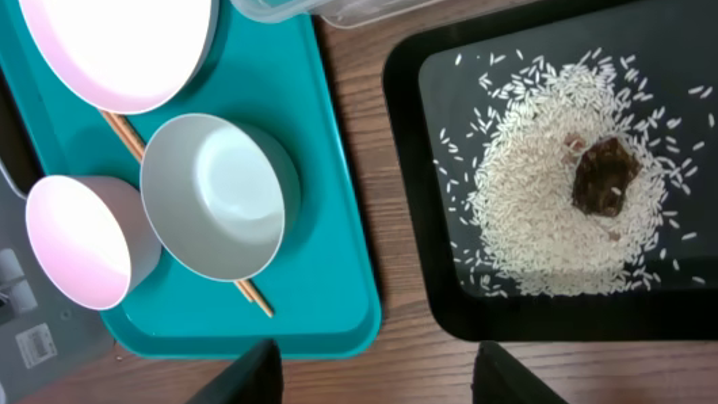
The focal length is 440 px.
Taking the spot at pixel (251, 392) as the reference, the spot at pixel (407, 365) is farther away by 10.5 inches.
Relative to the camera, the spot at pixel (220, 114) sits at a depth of 13.5 inches.
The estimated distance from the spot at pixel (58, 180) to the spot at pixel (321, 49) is 9.6 inches.
